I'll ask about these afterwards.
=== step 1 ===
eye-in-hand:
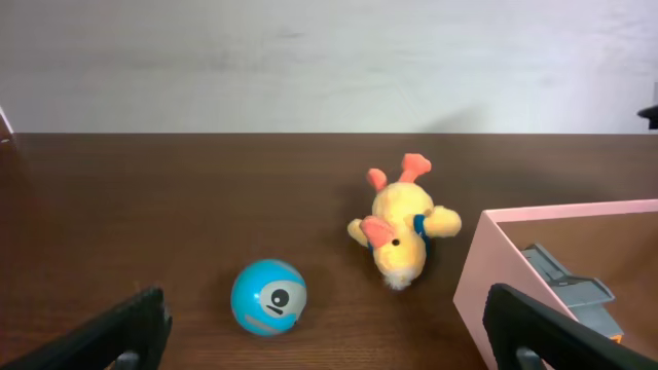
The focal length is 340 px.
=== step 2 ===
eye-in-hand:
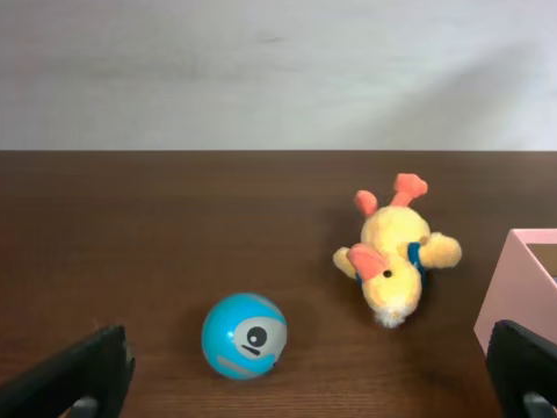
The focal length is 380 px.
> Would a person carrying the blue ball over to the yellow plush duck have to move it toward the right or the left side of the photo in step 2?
right
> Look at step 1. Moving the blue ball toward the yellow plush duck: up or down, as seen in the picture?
up
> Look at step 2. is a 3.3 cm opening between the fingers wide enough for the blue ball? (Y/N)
N
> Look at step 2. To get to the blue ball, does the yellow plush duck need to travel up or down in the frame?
down
